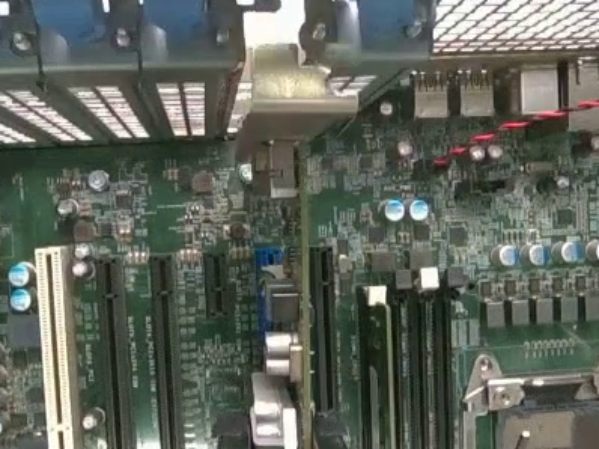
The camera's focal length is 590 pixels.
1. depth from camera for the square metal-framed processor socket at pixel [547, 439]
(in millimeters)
Maybe 251 mm.
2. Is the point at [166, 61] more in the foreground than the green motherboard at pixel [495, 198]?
yes
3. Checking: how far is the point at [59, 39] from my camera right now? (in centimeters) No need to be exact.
That's 12 cm.
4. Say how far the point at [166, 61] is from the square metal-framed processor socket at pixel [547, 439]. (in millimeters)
221 mm or so.
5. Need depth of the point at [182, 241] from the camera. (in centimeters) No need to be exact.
About 23 cm from the camera.
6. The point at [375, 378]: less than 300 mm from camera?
yes
